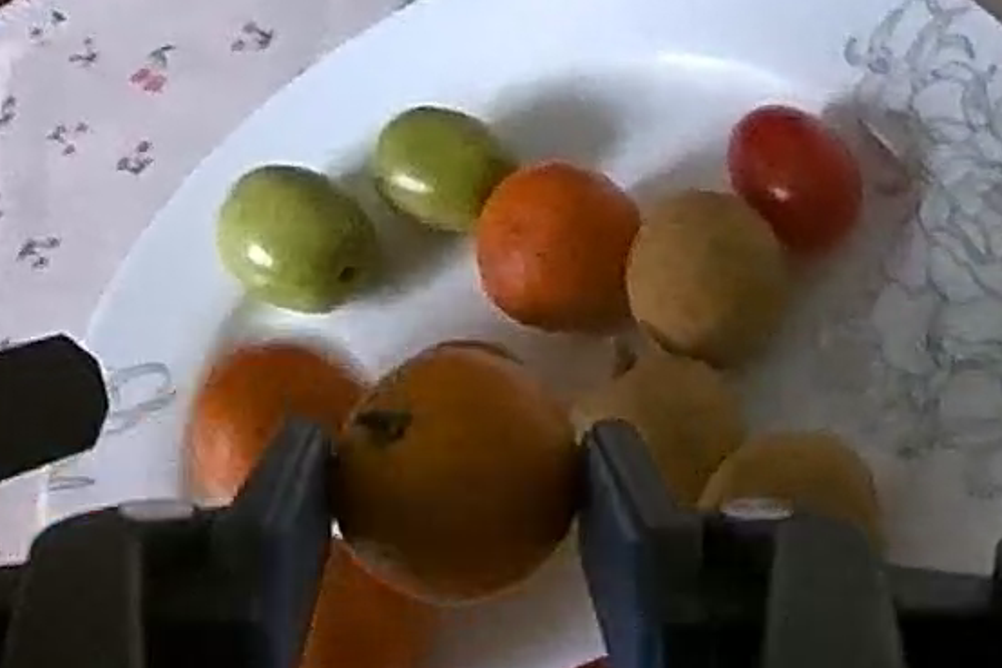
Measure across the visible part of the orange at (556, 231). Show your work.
True size ≈ 2.9 cm
Edges: (543, 327), (566, 162)
Size in the image = √((566 − 543)² + (327 − 162)²) = 167 px
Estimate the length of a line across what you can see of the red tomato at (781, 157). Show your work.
True size ≈ 2.6 cm
Edges: (745, 116), (847, 231)
Size in the image = √((847 − 745)² + (231 − 116)²) = 154 px
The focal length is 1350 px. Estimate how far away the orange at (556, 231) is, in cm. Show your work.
Distance = focal length × true size / size in the image = 1350 × 2.9 / 167 = 23.4 cm
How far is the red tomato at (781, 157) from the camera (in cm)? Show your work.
Distance = focal length × true size / size in the image = 1350 × 2.6 / 154 = 22.8 cm
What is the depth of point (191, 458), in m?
0.251
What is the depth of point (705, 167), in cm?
25.1
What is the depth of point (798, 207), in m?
0.217
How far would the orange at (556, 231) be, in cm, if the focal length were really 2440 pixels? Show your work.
Distance = focal length × true size / size in the image = 2440 × 2.9 / 167 = 42.4 cm
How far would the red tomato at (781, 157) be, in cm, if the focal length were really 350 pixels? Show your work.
Distance = focal length × true size / size in the image = 350 × 2.6 / 154 = 5.9 cm
